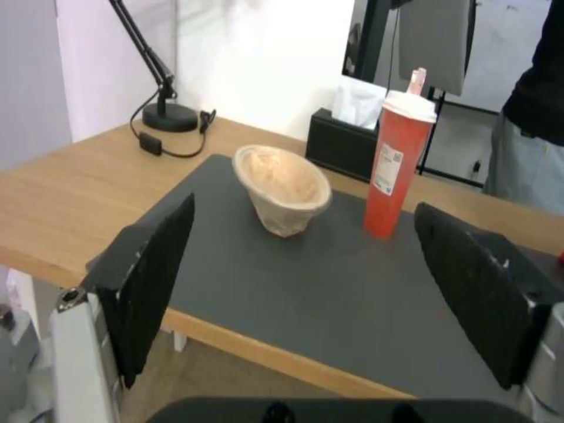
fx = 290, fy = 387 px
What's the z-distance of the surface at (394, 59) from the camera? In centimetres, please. 264
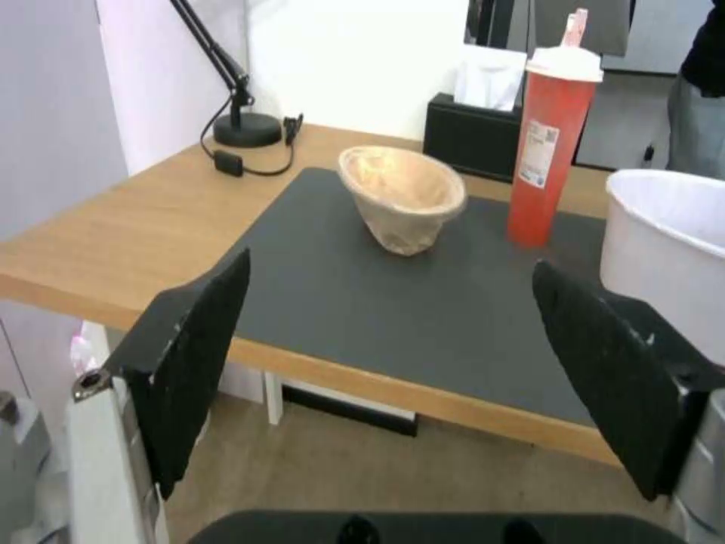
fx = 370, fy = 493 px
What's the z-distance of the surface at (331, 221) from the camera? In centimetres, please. 52
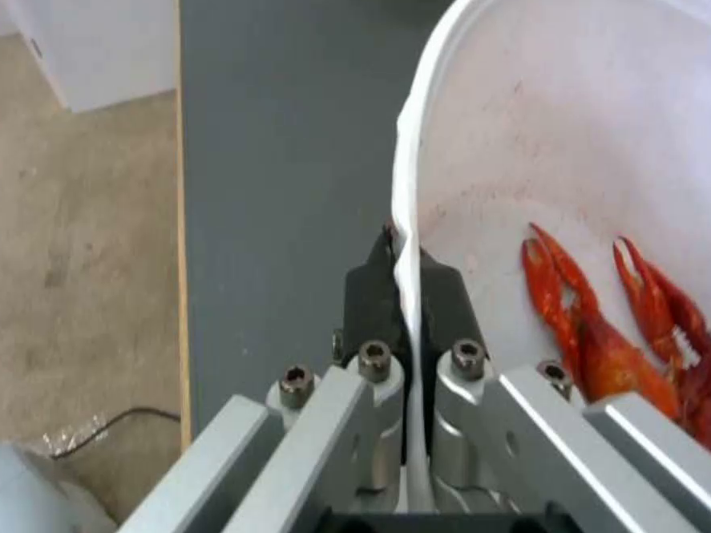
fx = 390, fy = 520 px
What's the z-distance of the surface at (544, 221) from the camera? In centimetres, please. 21
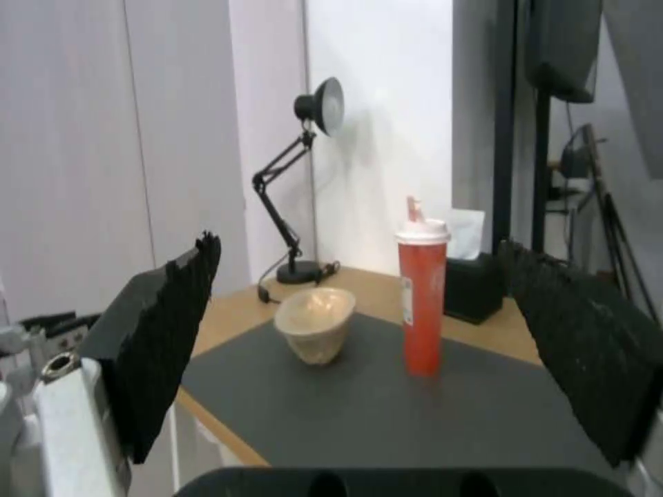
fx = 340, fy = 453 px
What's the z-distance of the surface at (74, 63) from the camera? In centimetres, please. 103
